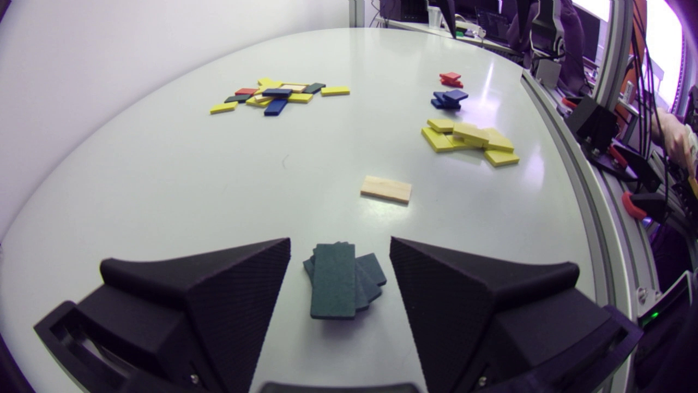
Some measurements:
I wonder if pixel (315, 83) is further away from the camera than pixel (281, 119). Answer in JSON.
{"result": true}
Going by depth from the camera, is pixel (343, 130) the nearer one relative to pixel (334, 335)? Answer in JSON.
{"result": false}
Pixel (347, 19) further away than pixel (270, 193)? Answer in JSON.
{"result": true}
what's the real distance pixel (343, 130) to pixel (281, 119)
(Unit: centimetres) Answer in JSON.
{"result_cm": 8.7}
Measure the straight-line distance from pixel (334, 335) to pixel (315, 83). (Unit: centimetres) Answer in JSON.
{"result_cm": 36.4}
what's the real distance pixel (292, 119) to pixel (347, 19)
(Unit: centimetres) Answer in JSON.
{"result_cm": 141.2}
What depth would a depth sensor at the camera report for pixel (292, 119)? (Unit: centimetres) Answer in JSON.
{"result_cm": 30.3}
